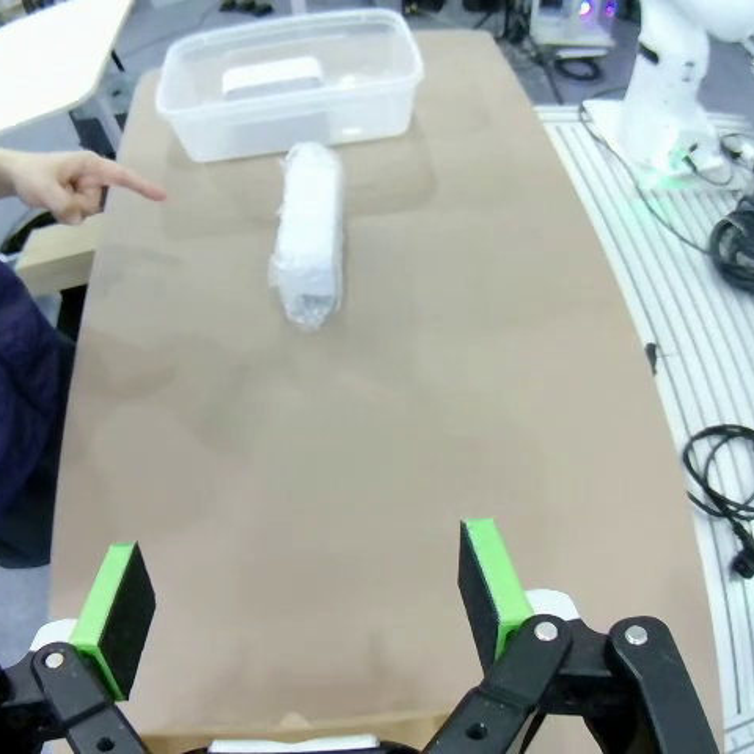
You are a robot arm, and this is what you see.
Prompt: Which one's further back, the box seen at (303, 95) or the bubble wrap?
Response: the box

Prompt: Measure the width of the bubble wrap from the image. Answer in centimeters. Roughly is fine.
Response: 6 centimeters

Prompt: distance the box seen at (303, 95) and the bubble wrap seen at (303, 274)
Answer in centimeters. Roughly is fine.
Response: 24 centimeters

